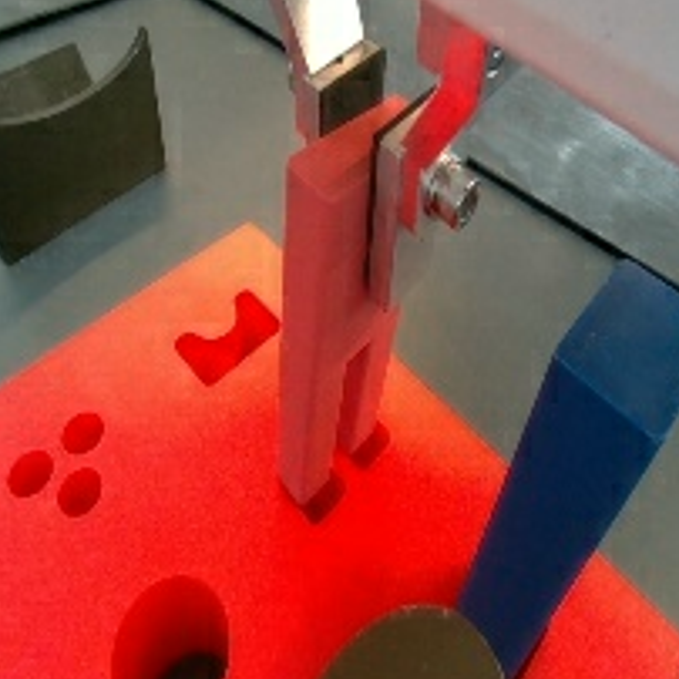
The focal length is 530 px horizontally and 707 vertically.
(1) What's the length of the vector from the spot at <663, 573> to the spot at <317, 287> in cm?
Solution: 20.7
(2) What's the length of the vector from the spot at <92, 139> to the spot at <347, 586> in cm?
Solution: 27.1
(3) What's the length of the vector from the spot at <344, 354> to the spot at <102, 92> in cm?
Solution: 25.2
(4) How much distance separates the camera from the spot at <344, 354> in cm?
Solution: 15.5
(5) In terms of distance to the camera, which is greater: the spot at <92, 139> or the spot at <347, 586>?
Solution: spot at <92, 139>
